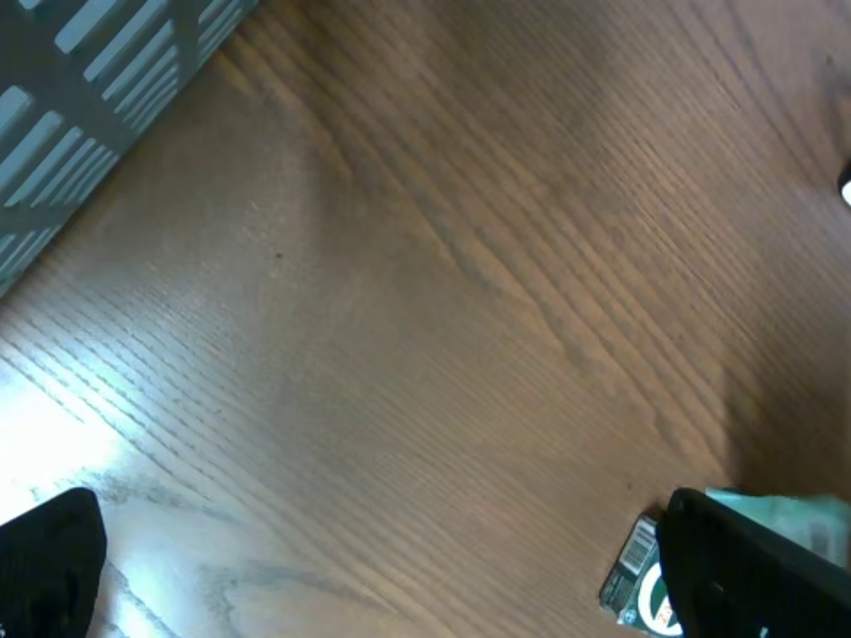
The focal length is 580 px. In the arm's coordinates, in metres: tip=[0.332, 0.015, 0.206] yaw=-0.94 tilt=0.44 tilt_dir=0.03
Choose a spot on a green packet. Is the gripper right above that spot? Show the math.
Green packet: at (811, 521)
Where the gripper would land: (270, 345)
Gap right in the picture ≈ 0.371 m
Gap up in the picture ≈ -0.133 m
Picture right, in the arm's axes = (cos(yaw), sin(yaw)) = (cos(-0.94), sin(-0.94)) = (0.590, -0.808)
Picture up, in the arm's axes = (-sin(yaw), cos(yaw)) = (0.808, 0.590)
Move = gap right × picture right + gap up × picture up = 0.371 × (0.590, -0.808) + (-0.133) × (0.808, 0.590) = (0.111, -0.378) m
Goal = tip + move = (0.332, 0.015) + (0.111, -0.378) = (0.443, -0.363) m
Distance to move = √(0.111² + (-0.378)²) = 0.394 m
Lined up (within 0.02 m)? 0.394 ≥ 0.02, so no
